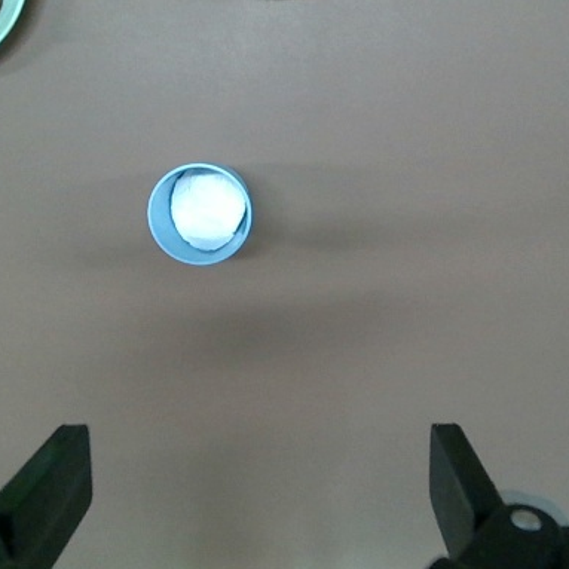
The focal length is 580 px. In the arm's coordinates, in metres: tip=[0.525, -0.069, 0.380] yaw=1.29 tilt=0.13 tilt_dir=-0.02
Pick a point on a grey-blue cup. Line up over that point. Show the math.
Grey-blue cup: pixel (164, 231)
Spot straight below the gripper: (273, 195)
Gap right in the image ≈ -0.098 m
Gap up in the image ≈ -0.024 m
Image right, in the arm's axes = (cos(yaw), sin(yaw)) = (cos(1.29), sin(1.29)) = (0.277, 0.961)
Image up, in the arm's axes = (-sin(yaw), cos(yaw)) = (-0.961, 0.277)
Move = gap right × image right + gap up × image up = -0.098 × (0.277, 0.961) + (-0.024) × (-0.961, 0.277) = (-0.004, -0.101) m
Target = tip + move = (0.525, -0.069) + (-0.004, -0.101) = (0.521, -0.170) m
Distance to move = √((-0.004)² + (-0.101)²) = 0.101 m
Already lined up (within 0.02 m)? 0.101 ≥ 0.02, so no
